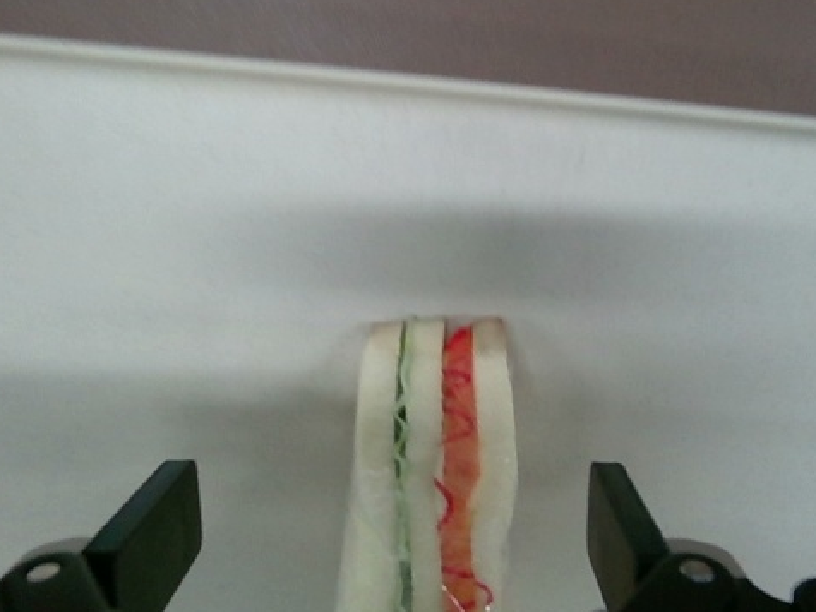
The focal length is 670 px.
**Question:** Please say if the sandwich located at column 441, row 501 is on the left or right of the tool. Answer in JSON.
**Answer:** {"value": "right"}

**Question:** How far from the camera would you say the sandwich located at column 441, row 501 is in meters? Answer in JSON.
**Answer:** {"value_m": 0.188}

